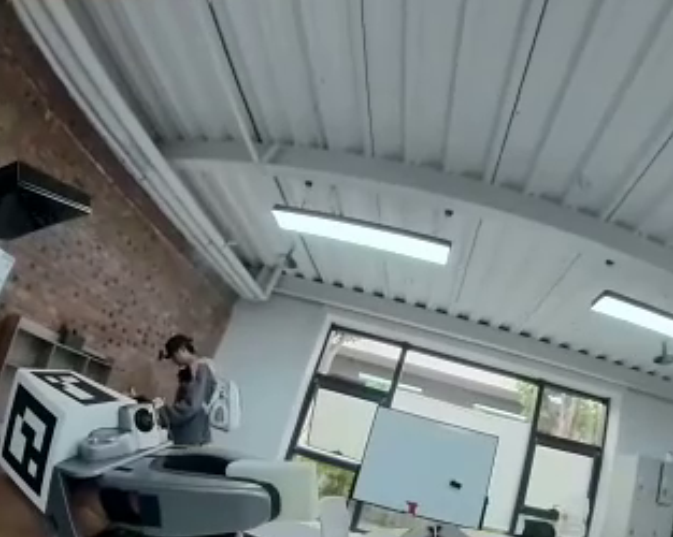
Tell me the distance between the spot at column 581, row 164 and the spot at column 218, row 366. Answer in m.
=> About 3.902 metres.
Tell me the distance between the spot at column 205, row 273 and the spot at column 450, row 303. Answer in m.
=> About 2.565 metres.
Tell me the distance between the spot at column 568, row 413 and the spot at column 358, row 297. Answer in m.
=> About 2.823 metres.
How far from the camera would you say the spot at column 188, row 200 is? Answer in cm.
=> About 258.8 centimetres.
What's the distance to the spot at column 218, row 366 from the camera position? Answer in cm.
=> About 376.0 centimetres.
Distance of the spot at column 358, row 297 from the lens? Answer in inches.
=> About 145.4 inches.
